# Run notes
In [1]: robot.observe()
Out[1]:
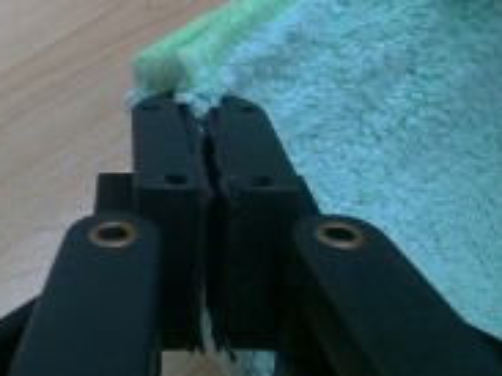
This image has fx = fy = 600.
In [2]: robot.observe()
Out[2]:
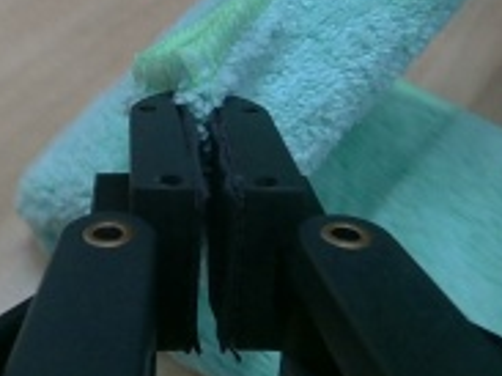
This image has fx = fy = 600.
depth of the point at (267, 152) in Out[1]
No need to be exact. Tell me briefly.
89 millimeters from the camera.

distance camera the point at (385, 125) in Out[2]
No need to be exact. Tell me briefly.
Approximately 213 millimeters.

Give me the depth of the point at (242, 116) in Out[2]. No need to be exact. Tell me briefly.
99 millimeters, roughly.

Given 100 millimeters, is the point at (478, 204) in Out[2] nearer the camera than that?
no

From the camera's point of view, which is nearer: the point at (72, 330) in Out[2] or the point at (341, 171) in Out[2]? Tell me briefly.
It's the point at (72, 330) in Out[2].

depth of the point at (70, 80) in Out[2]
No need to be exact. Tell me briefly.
Maybe 205 millimeters.

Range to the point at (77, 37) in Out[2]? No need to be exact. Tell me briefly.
It's 218 millimeters away.

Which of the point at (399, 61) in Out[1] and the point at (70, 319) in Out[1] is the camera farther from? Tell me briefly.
Looks like the point at (399, 61) in Out[1].

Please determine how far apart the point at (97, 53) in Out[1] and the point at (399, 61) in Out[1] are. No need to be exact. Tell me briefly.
117 millimeters or so.

